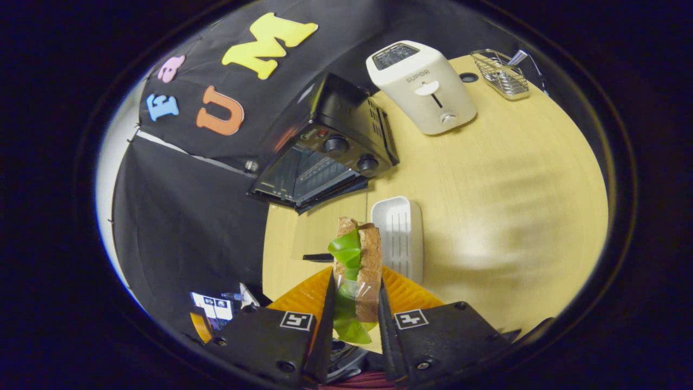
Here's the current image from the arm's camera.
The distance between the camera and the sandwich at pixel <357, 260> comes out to 10.8 centimetres.
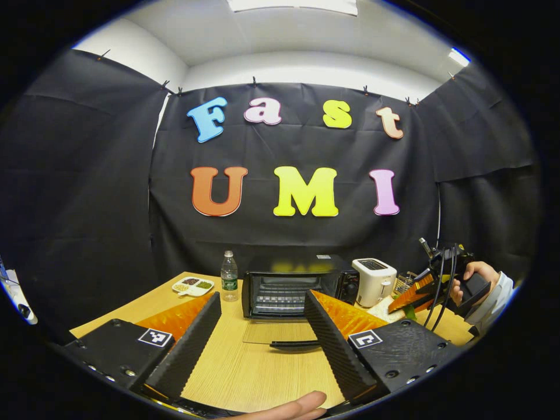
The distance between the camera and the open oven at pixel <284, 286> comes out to 62.6 centimetres.
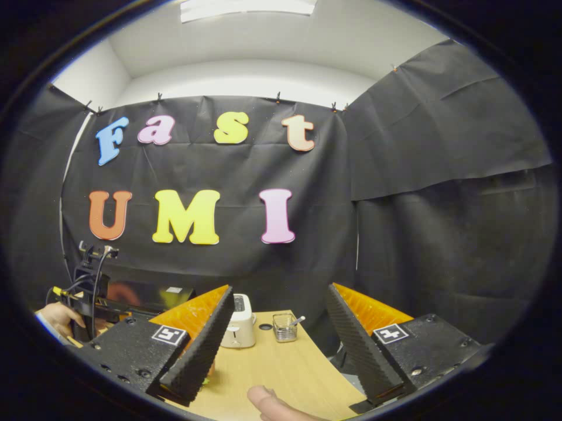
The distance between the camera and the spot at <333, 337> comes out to 91.5 centimetres.
